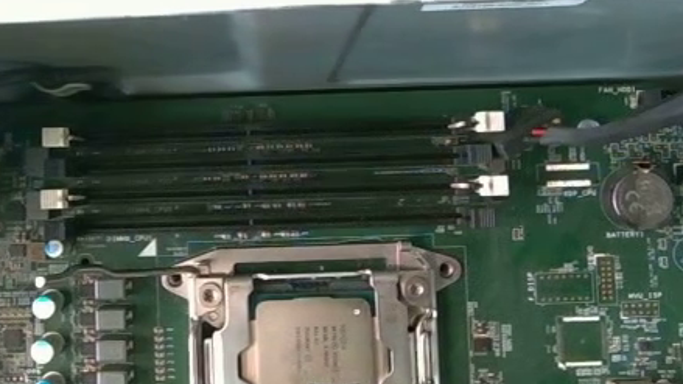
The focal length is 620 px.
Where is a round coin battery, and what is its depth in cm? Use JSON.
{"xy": [637, 195], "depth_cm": 20.7}
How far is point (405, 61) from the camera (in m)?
0.171
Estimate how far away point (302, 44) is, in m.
0.149
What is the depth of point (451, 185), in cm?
21.2
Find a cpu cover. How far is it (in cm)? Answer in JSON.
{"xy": [307, 261], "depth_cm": 21.4}
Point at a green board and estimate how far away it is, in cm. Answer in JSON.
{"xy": [571, 285], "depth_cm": 21.2}
